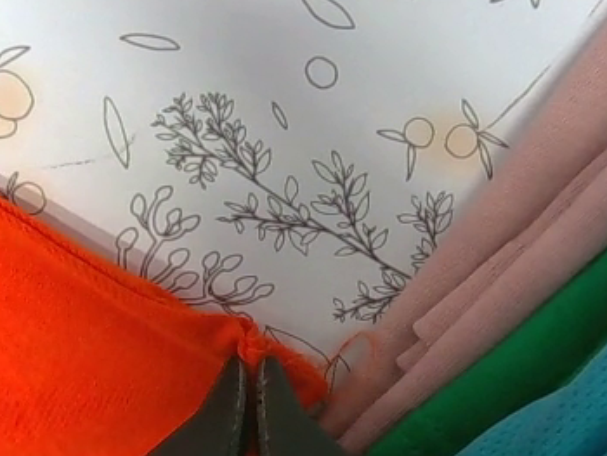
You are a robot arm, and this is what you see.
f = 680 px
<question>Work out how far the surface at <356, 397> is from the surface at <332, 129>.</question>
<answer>The straight-line distance between the surface at <356, 397> and the surface at <332, 129> is 2.3 inches.</answer>
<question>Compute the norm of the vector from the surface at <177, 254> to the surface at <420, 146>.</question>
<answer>Straight-line distance, the surface at <177, 254> to the surface at <420, 146>: 2.1 inches.</answer>
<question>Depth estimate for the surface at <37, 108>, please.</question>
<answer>The z-distance from the camera to the surface at <37, 108> is 5.2 inches.</answer>
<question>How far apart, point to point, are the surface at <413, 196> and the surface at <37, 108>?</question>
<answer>The direct distance between the surface at <413, 196> and the surface at <37, 108> works out to 3.0 inches.</answer>
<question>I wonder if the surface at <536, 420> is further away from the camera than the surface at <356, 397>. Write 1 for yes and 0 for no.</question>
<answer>0</answer>
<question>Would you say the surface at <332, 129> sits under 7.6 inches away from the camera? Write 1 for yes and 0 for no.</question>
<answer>1</answer>
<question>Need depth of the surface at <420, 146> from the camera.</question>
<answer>The camera is separated from the surface at <420, 146> by 5.5 inches.</answer>
